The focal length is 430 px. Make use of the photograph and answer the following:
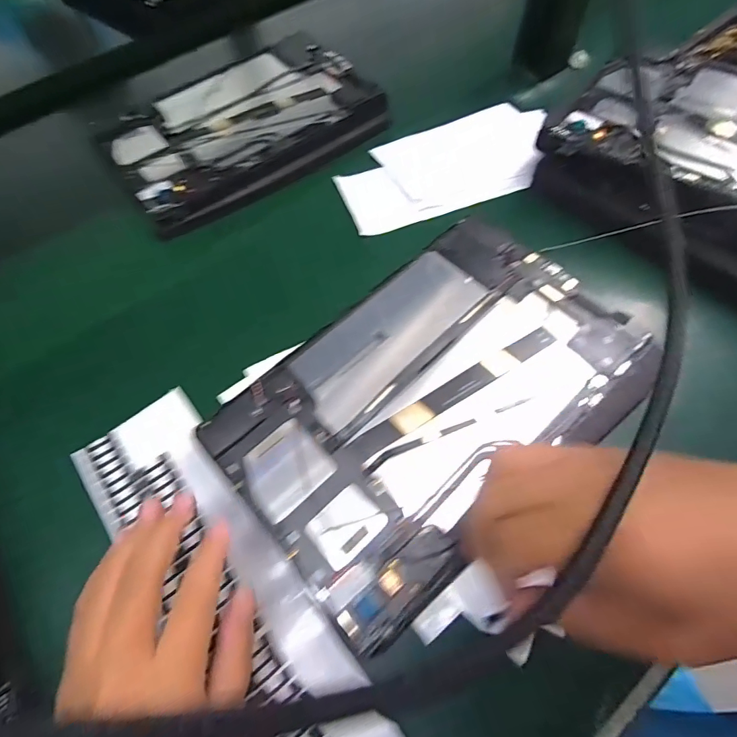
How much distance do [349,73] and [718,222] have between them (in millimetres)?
344

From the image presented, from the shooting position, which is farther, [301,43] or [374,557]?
[301,43]

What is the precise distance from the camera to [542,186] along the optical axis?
35.4 centimetres

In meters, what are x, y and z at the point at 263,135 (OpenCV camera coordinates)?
(-0.094, -0.208, 0.385)

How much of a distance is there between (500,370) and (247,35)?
37.24 inches

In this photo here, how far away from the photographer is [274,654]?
218mm

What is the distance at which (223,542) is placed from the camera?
0.658 feet

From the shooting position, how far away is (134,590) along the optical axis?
0.575 ft

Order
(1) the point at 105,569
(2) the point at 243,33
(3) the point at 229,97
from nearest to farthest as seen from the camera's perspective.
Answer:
(1) the point at 105,569 → (3) the point at 229,97 → (2) the point at 243,33

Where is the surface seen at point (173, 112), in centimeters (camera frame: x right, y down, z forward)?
(-18.3, -24.0, 40.5)

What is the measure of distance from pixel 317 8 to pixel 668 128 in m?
0.629

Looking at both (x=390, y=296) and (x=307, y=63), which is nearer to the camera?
(x=390, y=296)

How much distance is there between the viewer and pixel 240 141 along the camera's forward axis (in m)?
0.380

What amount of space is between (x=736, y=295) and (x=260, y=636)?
0.366m

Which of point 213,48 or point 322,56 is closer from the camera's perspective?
point 322,56

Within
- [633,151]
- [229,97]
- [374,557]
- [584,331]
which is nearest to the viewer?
[374,557]

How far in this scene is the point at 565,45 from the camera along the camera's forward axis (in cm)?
41.1

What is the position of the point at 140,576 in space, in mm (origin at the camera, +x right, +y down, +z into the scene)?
(-95, 87, 180)

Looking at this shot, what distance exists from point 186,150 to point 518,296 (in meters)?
0.312

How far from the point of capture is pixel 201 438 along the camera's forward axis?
0.808ft

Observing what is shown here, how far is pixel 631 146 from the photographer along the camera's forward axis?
0.302 m

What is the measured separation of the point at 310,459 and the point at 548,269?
0.650 ft

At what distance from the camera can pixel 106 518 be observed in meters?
0.251
